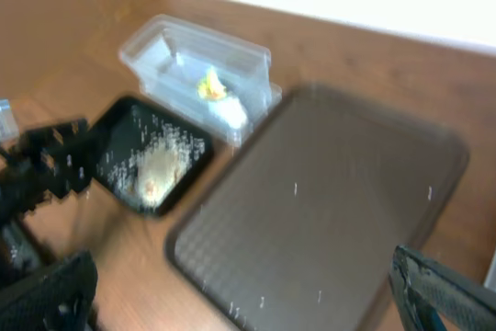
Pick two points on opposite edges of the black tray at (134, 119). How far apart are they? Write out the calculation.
Real size ≈ 18.5 cm
Edges: (112, 192), (173, 115)
Size in pixels = √((173 - 112)² + (192 - 115)²) = 98 px
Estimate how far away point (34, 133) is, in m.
0.389
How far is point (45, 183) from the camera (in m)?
0.355
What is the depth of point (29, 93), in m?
0.817
